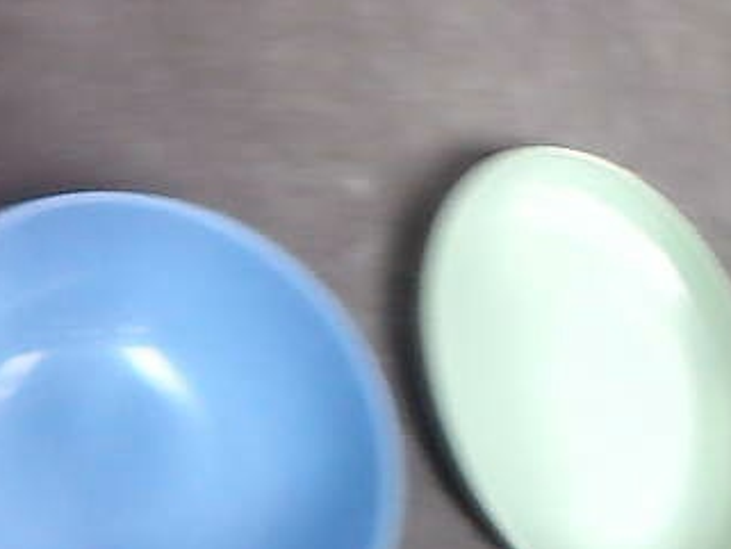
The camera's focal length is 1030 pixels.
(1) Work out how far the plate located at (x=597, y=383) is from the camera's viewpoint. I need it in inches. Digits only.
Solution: 17.2
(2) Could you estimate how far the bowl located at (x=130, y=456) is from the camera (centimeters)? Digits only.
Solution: 30.5
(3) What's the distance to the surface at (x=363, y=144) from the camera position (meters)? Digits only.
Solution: 0.412
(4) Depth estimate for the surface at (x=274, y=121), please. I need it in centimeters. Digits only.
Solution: 39.2
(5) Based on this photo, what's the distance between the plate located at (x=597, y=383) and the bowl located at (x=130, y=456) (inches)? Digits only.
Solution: 8.4
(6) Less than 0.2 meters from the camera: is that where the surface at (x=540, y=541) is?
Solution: No
